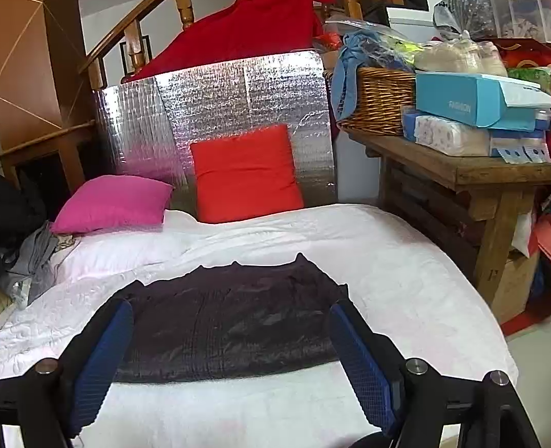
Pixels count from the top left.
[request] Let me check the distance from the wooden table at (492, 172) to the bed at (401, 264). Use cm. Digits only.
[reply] 32.7
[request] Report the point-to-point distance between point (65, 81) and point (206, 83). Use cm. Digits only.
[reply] 62.2
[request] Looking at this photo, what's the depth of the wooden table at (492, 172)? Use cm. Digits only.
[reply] 61.2
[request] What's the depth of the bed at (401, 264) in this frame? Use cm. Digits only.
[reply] 76.4
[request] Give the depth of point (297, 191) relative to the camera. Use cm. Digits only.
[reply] 123.0
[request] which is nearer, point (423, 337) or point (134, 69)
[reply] point (423, 337)
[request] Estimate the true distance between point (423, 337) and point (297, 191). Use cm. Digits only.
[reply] 79.7
